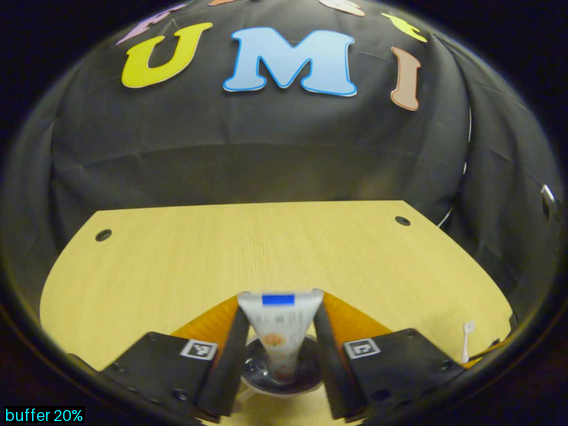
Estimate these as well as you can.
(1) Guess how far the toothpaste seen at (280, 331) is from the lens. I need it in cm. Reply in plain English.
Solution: Maybe 11 cm.
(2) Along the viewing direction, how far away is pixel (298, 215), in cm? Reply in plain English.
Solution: The camera is 53 cm from pixel (298, 215).
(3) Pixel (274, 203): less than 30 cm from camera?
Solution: no
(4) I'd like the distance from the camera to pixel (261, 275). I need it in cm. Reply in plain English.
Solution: 32 cm.
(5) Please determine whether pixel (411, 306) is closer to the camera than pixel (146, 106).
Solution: yes
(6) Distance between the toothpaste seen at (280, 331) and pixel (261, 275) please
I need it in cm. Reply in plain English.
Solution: approx 22 cm
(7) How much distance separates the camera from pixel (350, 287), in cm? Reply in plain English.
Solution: 30 cm, roughly.
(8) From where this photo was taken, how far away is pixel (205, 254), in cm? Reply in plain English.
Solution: Depth: 36 cm.
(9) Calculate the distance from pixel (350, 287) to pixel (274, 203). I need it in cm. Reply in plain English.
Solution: I'd say 38 cm.
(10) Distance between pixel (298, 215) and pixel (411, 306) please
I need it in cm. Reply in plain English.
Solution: About 39 cm.
